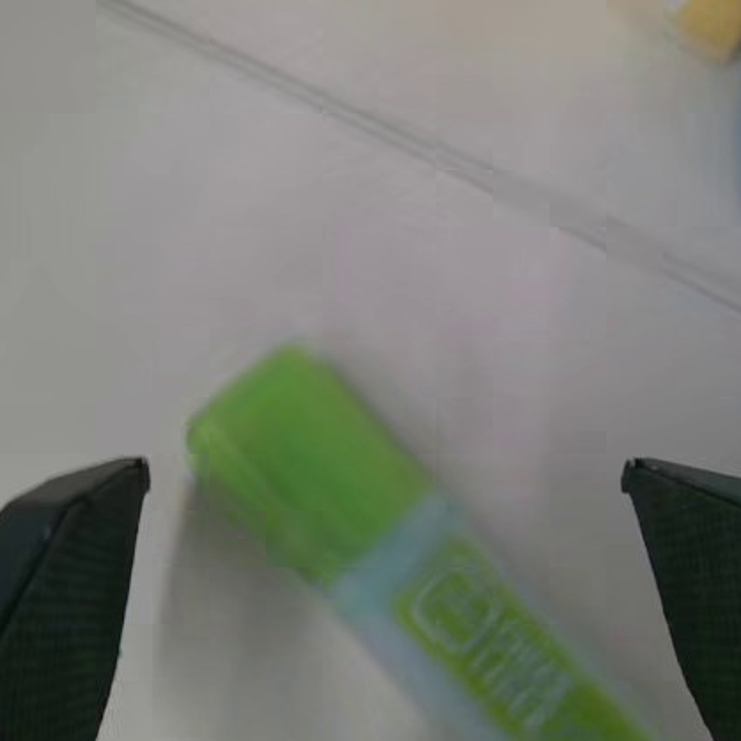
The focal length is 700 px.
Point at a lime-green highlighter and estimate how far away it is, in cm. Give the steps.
Location: (289, 451)
Opposite edges: (407, 690), (510, 589)
Apparent size = √((510 - 407)² + (690 - 589)²) = 144 px
Physical size ≈ 2.2 cm
Depth = focal length · physical size / apparent size = 700 · 2.2 / 144 = 10.7 cm
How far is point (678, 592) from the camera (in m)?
0.087
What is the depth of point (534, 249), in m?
0.151
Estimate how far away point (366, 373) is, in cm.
12.6
